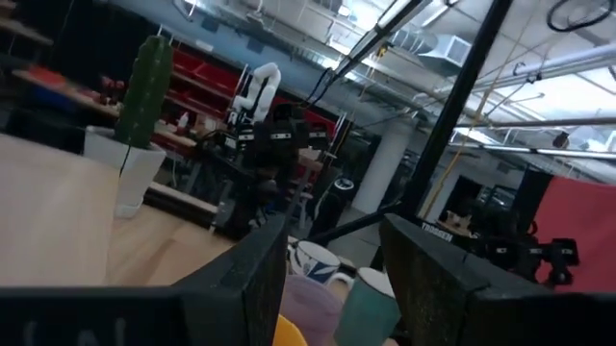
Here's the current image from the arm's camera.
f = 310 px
- right shift needed to reach the green mug at (371, 311)?
= yes
- Approach-axis distance from fingertips to the lilac ribbed mug at (311, 307), please. (in centimetres) Just the number.
= 21.5
- To aim straight at the lilac ribbed mug at (311, 307), how far up or down in the gripper frame should the gripper travel? (in centimetres) Just the number. Use signs: + is up.
= -23.3
- In the wrist image, what vertical offset does the green mug at (371, 311) have from the end effector's pointing axis? (in centimetres) Just the number. Positive means up.
= -30.2
